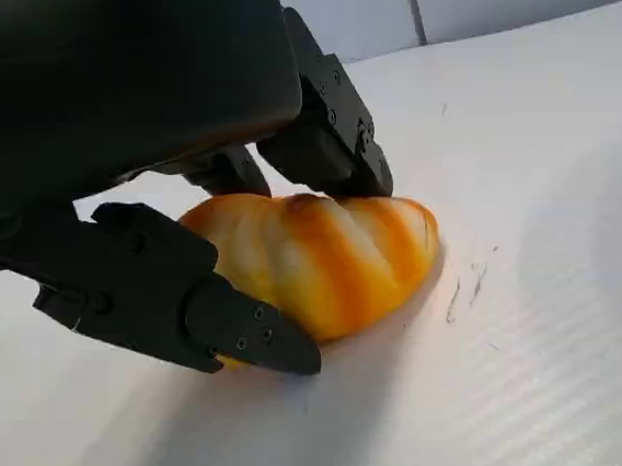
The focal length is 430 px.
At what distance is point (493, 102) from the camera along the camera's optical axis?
0.790ft

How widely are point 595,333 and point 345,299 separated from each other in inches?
2.64

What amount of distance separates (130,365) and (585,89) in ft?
0.817

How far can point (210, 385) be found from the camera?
0.148 metres

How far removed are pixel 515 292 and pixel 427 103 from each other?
17.5 cm

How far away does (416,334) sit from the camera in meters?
0.133

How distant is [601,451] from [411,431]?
41 mm

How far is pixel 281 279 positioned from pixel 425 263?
5.0 centimetres

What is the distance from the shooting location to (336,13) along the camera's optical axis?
41.7 centimetres

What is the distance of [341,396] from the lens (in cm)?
12.6

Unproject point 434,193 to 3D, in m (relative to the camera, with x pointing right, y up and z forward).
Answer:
(0.054, 0.018, 0.191)

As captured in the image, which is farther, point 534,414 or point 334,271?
point 334,271

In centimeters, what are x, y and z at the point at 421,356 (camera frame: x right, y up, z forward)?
(3.2, -3.6, 12.7)

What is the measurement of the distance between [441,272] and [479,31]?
31.5 cm

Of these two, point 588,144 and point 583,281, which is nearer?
point 583,281

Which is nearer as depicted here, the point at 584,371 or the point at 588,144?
the point at 584,371

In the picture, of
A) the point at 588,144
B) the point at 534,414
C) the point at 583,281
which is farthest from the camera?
the point at 588,144

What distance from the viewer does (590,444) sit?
93 mm

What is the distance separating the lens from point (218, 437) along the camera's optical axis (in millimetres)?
130

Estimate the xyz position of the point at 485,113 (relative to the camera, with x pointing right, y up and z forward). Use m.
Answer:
(0.095, 0.066, 0.234)

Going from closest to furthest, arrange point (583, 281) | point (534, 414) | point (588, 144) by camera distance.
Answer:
point (534, 414)
point (583, 281)
point (588, 144)

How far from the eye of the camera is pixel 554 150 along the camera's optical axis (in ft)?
0.602

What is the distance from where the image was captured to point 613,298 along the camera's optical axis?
119mm
